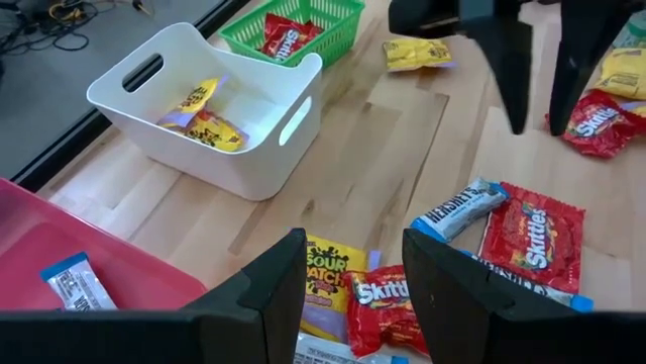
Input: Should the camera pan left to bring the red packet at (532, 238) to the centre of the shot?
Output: no
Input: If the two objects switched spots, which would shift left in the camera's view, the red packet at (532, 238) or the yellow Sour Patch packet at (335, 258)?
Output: the red packet
